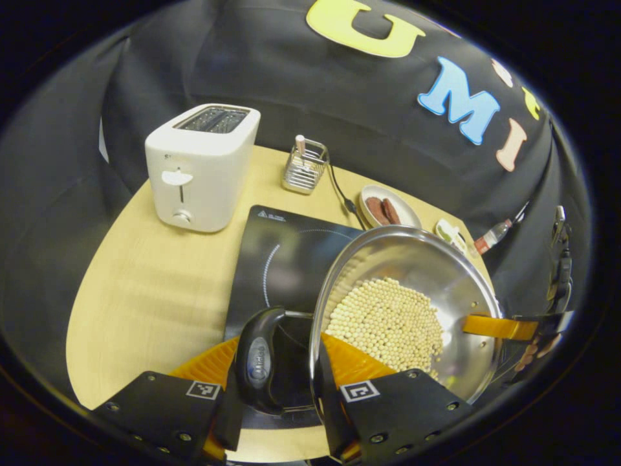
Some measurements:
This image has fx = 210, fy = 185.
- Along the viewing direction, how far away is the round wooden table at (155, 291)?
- 207 mm from the camera.
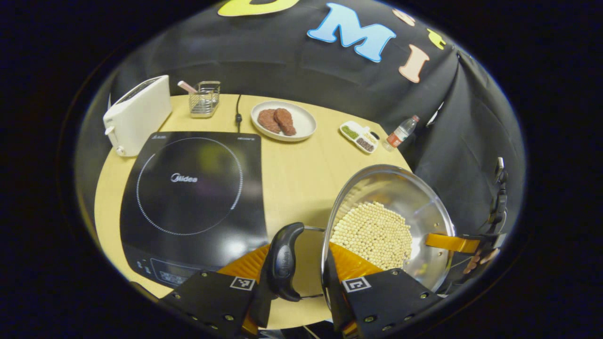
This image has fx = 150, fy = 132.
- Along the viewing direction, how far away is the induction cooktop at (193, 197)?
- 192 mm from the camera.
